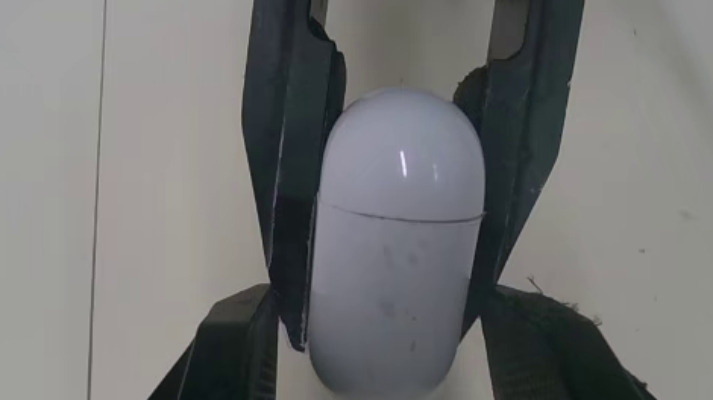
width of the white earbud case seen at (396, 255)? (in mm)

23 millimetres

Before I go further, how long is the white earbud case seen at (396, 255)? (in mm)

44 millimetres

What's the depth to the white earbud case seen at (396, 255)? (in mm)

78 millimetres

